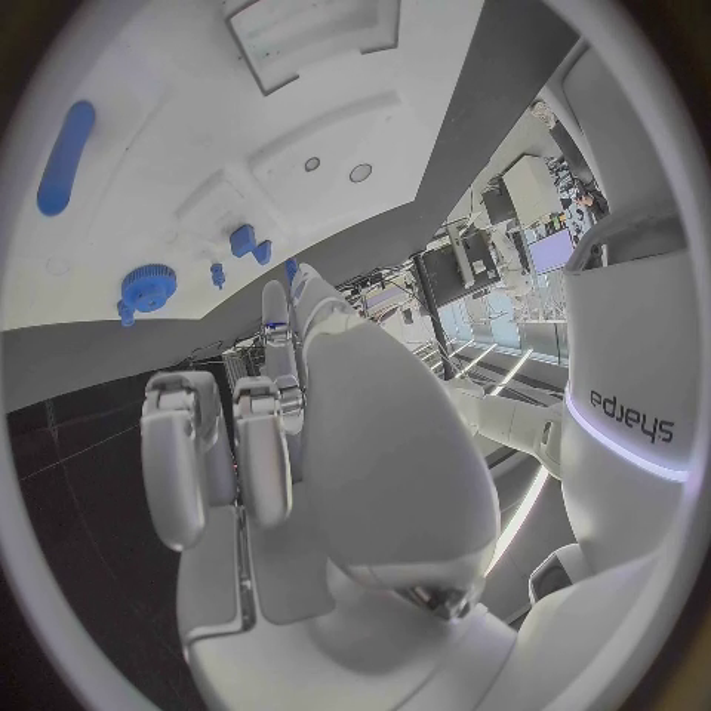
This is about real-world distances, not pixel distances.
[INFO] pixel x=202, y=177–pixel x=501, y=264 distance: 133.8 inches
[INFO] Distance (pixel x=227, y=190, pixel x=188, y=215): 1.4 inches
[INFO] measured depth of pixel x=388, y=271: 25.2 inches
